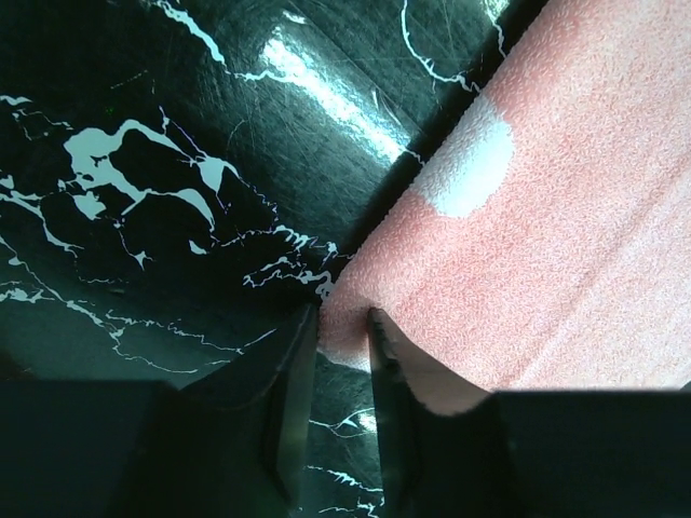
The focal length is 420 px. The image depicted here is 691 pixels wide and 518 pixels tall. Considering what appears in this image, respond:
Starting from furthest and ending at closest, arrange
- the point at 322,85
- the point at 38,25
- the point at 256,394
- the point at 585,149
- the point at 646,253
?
the point at 646,253, the point at 585,149, the point at 322,85, the point at 38,25, the point at 256,394

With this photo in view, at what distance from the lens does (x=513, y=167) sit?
0.446 feet

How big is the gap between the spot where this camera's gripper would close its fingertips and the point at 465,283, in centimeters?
4.7

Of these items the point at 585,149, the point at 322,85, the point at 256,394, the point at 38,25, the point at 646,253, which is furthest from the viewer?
the point at 646,253

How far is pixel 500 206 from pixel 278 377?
9.8 cm

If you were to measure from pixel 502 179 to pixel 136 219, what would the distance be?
0.113m

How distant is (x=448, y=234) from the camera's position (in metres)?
0.140

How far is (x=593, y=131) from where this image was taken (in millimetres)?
141

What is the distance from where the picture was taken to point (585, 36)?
0.396 ft

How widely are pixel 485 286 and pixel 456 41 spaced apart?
3.32 inches

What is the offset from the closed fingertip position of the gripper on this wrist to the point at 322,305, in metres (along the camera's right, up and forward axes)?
(-0.007, 0.004, 0.002)

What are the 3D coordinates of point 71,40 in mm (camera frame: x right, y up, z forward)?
(-64, 52, 97)

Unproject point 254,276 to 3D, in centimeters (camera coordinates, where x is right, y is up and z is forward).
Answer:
(-3.1, -0.5, 14.0)

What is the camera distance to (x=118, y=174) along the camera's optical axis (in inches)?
4.45

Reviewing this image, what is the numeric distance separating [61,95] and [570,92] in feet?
0.468

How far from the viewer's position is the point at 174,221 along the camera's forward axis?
12.3cm

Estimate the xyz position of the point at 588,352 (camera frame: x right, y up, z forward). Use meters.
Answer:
(0.116, -0.043, 0.201)

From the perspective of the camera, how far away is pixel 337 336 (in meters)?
0.150

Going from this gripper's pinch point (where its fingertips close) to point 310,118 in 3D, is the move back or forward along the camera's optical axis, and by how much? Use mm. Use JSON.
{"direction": "back", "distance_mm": 27}

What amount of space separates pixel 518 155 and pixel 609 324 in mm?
111

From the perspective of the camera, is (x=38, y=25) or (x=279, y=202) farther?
(x=279, y=202)

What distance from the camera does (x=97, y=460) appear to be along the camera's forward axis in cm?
3.0

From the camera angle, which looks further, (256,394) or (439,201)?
(439,201)

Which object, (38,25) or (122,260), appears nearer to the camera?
(38,25)

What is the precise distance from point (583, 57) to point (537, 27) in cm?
1.7

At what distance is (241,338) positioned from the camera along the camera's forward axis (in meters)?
0.149

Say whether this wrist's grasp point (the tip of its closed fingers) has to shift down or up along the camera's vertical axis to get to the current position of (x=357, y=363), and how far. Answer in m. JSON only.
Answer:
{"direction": "down", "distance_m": 0.019}
